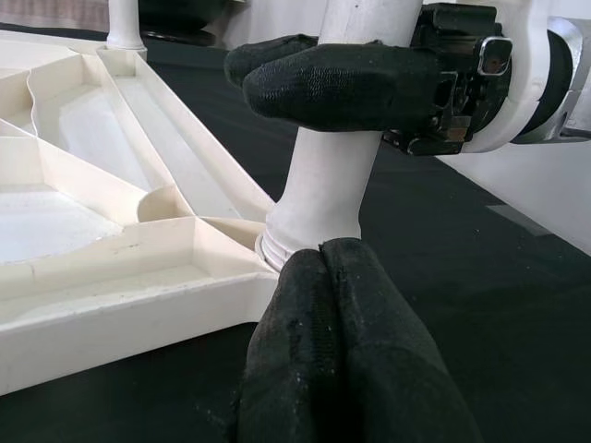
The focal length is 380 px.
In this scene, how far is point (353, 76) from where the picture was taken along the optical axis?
12.2cm

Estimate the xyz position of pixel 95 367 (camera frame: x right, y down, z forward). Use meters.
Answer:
(-0.087, 0.062, 0.162)

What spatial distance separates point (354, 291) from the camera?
0.069 m

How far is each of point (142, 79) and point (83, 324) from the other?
17.07 inches

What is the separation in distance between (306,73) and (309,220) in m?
0.082

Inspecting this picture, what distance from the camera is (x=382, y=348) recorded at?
0.060m

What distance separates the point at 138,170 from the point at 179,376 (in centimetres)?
16.4

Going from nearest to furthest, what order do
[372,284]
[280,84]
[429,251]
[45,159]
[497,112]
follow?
[372,284] < [280,84] < [497,112] < [45,159] < [429,251]

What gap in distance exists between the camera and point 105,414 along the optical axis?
0.509 feet

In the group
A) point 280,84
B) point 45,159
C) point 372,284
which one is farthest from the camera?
point 45,159

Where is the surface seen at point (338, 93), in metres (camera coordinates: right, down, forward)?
(0.014, -0.044, 0.123)

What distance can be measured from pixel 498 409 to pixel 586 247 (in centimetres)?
30.3

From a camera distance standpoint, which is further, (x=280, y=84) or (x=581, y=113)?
(x=581, y=113)

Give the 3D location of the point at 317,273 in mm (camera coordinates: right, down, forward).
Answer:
(4, 10, 76)

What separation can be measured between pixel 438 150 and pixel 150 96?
15.63 inches

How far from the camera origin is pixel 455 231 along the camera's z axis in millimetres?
414

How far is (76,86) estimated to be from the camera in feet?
1.326

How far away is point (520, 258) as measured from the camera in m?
0.399

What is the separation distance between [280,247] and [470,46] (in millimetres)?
123

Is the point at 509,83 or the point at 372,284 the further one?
the point at 509,83

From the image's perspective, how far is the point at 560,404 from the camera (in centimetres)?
23.8

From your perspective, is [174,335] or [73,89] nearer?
[174,335]

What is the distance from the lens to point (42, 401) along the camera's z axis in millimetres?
152
